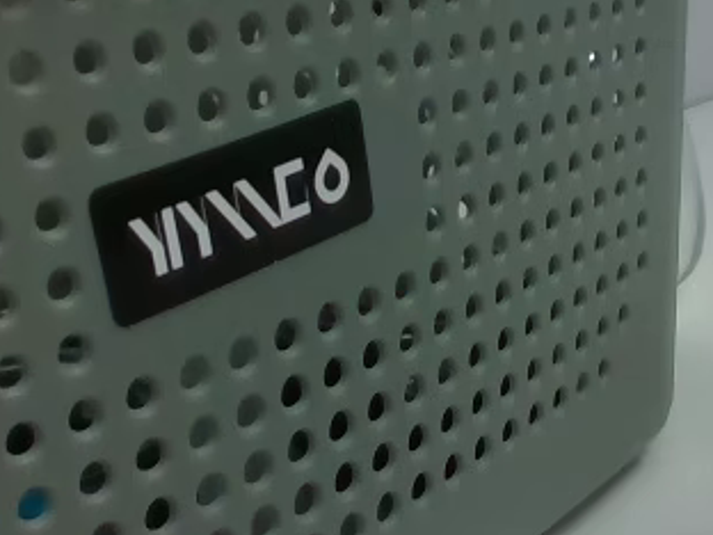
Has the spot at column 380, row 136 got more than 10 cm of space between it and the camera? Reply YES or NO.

YES

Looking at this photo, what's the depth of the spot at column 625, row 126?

approx. 31.6 cm

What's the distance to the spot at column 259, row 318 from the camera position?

approx. 23.2 cm

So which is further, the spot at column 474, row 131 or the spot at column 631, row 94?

the spot at column 631, row 94

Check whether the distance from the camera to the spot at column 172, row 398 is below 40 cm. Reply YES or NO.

YES

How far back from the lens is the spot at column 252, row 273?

approx. 22.9 cm

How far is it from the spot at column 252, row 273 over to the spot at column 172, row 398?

approx. 2.5 cm

